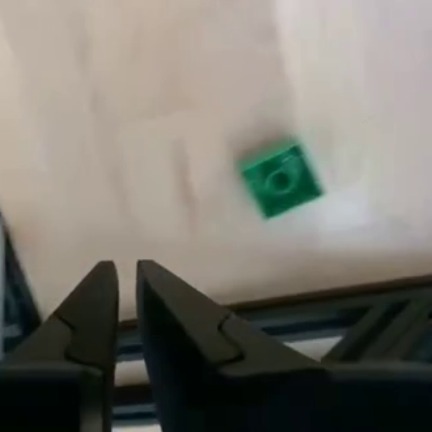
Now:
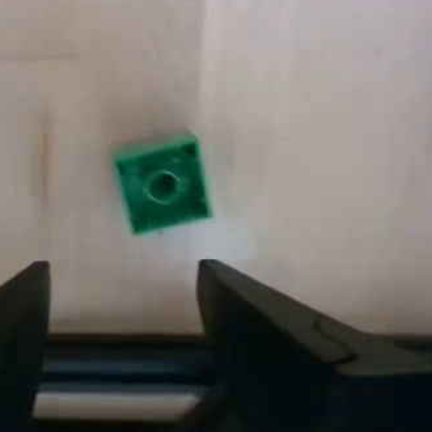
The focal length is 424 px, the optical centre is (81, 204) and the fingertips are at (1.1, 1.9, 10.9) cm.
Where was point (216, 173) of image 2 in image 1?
[322, 159]
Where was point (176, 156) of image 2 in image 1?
[285, 157]
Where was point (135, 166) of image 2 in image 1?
[257, 172]
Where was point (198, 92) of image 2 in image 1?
[292, 105]
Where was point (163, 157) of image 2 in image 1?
[275, 161]
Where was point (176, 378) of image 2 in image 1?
[321, 325]
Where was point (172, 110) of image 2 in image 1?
[274, 123]
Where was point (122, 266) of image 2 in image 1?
[261, 245]
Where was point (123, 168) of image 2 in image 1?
[248, 175]
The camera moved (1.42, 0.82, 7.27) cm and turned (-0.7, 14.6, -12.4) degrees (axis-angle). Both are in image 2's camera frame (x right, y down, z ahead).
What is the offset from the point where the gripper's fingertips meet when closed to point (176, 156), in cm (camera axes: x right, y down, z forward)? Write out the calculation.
Same point in image 1: (285, 157)
Lens distortion: small
Without the rotation = (285, 157) rotated by (0.7, -14.6, 12.4) degrees = (170, 186)
Parallax in y = 186 - 156 = 30 px
Pixels from centre = 186 - 204 = -18 px
Depth = (focal length * move down - pixels from centre * move ahead) / parallax = (424 * 0.82 - (-18) * 7.27) / 30 = (347.68 - (-130.86)) / 30 = 478.54 / 30 = 16.0 cm
Right of the camera = (x - centre x) * depth / focal length = (176 - 81) * 16.0 / 424 = 3.6 cm
Down from the camera = (y - centre y) * depth / focal length = (156 - 204) * 16.0 / 424 = -1.8 cm
From the fingertips = (right, down, depth) - fingertips = (3.6, -1.8, 16.0) - (1.1, 1.9, 10.9) = (2.5, -3.7, 5.1) cm
Between the fingers? no
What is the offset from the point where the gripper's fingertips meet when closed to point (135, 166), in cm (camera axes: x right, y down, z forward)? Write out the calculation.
Same point in image 1: (257, 172)
Lens distortion: small
Without the rotation = (257, 172) rotated by (0.7, -14.6, 12.4) degrees = (144, 194)
Parallax in y = 194 - 166 = 28 px
Pixels from centre = 194 - 204 = -10 px
Depth = (focal length * move down - pixels from centre * move ahead) / parallax = (424 * 0.82 - (-10) * 7.27) / 28 = (347.68 - (-72.7)) / 28 = 420.38 / 28 = 15.0 cm
Right of the camera = (x - centre x) * depth / focal length = (135 - 81) * 15.0 / 424 = 1.9 cm
Down from the camera = (y - centre y) * depth / focal length = (166 - 204) * 15.0 / 424 = -1.3 cm
From the fingertips = (right, down, depth) - fingertips = (1.9, -1.3, 15.0) - (1.1, 1.9, 10.9) = (0.8, -3.2, 4.1) cm
Between the fingers? no
